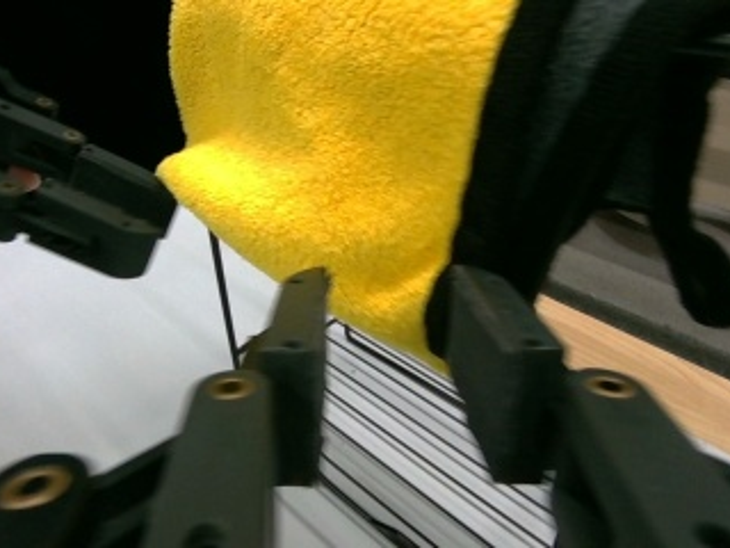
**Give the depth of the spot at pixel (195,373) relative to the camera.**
About 36.7cm.

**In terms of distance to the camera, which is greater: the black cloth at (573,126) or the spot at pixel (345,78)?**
The spot at pixel (345,78).

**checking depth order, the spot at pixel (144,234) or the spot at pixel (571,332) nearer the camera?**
The spot at pixel (144,234).

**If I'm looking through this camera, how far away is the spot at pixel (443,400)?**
About 35.7cm.

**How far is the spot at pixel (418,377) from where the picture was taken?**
About 37.4cm.

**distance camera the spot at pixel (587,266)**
About 154.0cm.

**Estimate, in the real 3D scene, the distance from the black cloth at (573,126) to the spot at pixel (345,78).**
About 6.2cm.

